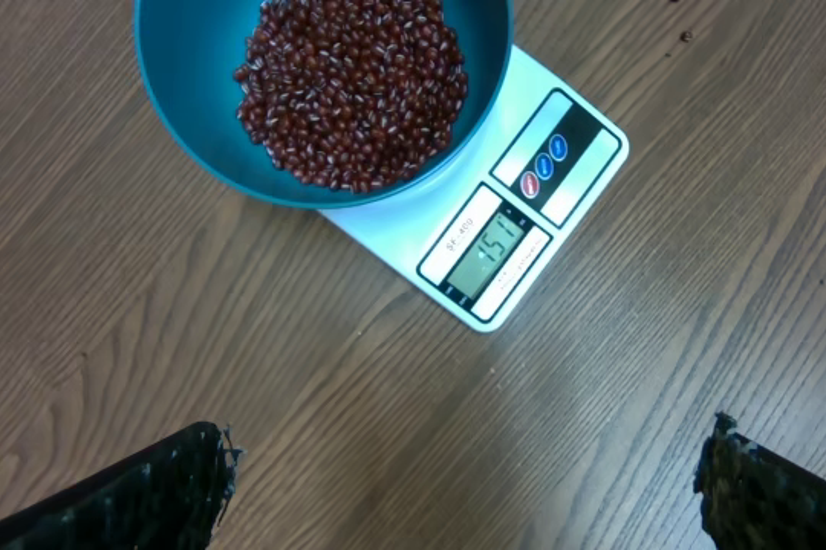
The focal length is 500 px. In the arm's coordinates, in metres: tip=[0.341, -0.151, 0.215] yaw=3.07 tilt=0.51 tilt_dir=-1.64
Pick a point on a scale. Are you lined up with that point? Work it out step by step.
Scale: at (470, 234)
Spot straight below the gripper: (470, 348)
Offset right in the picture ≈ 0.000 m
Offset up in the picture ≈ 0.070 m
Picture right, in the arm's axes = (cos(yaw), sin(yaw)) = (cos(3.07), sin(3.07)) = (-0.997, 0.072)
Picture up, in the arm's axes = (-sin(yaw), cos(yaw)) = (-0.072, -0.997)
Move = offset right × picture right + offset up × picture up = 0.000 × (-0.997, 0.072) + 0.070 × (-0.072, -0.997) = (-0.005, -0.070) m
Goal = tip + move = (0.341, -0.151) + (-0.005, -0.070) = (0.336, -0.221) m
Length of the move = √((-0.005)² + (-0.070)²) = 0.070 m
Lined up (within 0.02 m)? 0.070 ≥ 0.02, so no
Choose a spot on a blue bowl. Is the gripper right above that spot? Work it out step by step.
Blue bowl: at (190, 31)
Spot straight below the gripper: (470, 348)
Offset right in the picture ≈ -0.140 m
Offset up in the picture ≈ 0.163 m
Picture right, in the arm's axes = (cos(yaw), sin(yaw)) = (cos(3.07), sin(3.07)) = (-0.997, 0.072)
Picture up, in the arm's axes = (-sin(yaw), cos(yaw)) = (-0.072, -0.997)
Move = offset right × picture right + offset up × picture up = -0.140 × (-0.997, 0.072) + 0.163 × (-0.072, -0.997) = (0.128, -0.173) m
Goal = tip + move = (0.341, -0.151) + (0.128, -0.173) = (0.469, -0.324) m
Length of the move = √(0.128² + (-0.173)²) = 0.215 m
Lined up (within 0.02 m)? 0.215 ≥ 0.02, so no
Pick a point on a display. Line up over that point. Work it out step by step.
Display: at (479, 265)
Spot straight below the gripper: (470, 348)
Offset right in the picture ≈ 0.005 m
Offset up in the picture ≈ 0.052 m
Picture right, in the arm's axes = (cos(yaw), sin(yaw)) = (cos(3.07), sin(3.07)) = (-0.997, 0.072)
Picture up, in the arm's axes = (-sin(yaw), cos(yaw)) = (-0.072, -0.997)
Move = offset right × picture right + offset up × picture up = 0.005 × (-0.997, 0.072) + 0.052 × (-0.072, -0.997) = (-0.009, -0.051) m
Goal = tip + move = (0.341, -0.151) + (-0.009, -0.051) = (0.332, -0.202) m
Length of the move = √((-0.009)² + (-0.051)²) = 0.052 m
Lined up before moving (within 0.02 m)? 0.052 ≥ 0.02, so no
